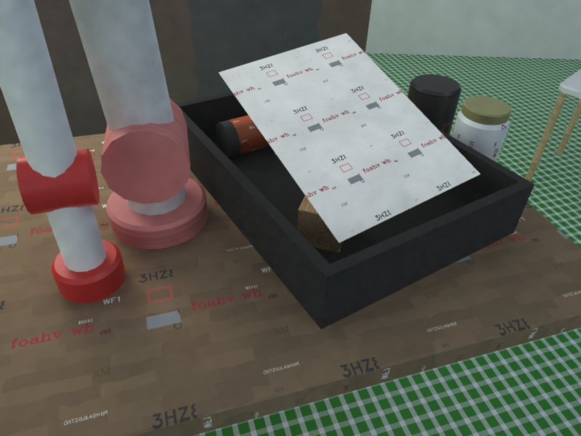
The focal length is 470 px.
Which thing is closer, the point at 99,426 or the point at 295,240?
the point at 99,426

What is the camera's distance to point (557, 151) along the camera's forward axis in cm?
233.4

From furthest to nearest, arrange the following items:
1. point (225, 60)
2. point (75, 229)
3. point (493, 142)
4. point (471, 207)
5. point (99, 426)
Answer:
point (225, 60)
point (493, 142)
point (471, 207)
point (75, 229)
point (99, 426)

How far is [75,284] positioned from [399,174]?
0.378 m

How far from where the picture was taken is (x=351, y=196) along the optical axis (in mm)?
545

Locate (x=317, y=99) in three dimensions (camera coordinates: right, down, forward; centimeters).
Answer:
(3.6, -15.6, 62.7)

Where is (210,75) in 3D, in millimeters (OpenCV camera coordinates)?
(-169, -300, 1001)

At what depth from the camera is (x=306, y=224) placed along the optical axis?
549 millimetres

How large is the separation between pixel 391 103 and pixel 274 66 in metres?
0.169

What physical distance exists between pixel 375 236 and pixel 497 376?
99.9 cm

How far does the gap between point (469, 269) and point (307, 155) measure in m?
0.232

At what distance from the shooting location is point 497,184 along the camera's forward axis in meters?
0.588

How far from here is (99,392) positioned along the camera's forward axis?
0.415 meters

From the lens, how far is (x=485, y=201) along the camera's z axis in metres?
0.528

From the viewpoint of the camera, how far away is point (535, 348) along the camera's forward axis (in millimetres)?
1428

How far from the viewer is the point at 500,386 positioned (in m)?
1.325

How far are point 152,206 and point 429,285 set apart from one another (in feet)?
1.072

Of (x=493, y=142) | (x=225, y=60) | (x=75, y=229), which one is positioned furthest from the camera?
(x=225, y=60)

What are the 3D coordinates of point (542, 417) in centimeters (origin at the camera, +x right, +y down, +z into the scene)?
(66.7, 52.8, 125.6)

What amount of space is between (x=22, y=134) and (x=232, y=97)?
382 mm

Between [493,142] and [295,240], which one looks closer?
[295,240]

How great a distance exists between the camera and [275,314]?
490mm

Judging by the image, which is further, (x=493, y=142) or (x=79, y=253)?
(x=493, y=142)
